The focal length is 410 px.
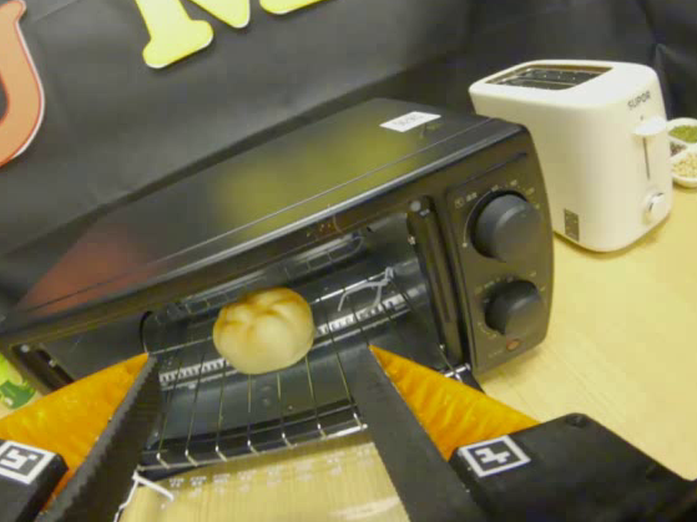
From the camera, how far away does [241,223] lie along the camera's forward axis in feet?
0.619

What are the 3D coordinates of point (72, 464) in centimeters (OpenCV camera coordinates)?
(-5.9, 5.9, 6.8)

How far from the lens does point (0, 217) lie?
1.635 feet

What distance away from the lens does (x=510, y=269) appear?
0.204 meters

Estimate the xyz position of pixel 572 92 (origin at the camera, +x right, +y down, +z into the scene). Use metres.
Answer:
(0.187, -0.139, 0.262)

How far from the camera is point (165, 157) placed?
0.525 metres

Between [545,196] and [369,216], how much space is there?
0.094 m

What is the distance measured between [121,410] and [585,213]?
0.354 m

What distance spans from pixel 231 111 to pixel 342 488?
20.97 inches

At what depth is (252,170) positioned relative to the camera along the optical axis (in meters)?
0.281

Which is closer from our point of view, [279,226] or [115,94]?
[279,226]

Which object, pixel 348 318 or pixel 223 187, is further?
pixel 348 318

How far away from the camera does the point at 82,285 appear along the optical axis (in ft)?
0.620

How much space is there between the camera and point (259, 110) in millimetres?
526

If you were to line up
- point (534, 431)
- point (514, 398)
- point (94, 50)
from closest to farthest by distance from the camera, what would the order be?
point (534, 431), point (514, 398), point (94, 50)

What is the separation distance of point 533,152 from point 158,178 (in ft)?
1.686

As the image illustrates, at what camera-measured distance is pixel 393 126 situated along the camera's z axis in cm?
24.0

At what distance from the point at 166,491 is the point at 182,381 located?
113 mm

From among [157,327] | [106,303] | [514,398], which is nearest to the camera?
[106,303]

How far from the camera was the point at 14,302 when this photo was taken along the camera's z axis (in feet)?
1.863

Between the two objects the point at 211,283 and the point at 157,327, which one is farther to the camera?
the point at 157,327

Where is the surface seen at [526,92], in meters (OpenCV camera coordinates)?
(0.164, -0.156, 0.303)

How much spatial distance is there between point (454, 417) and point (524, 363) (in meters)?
0.198
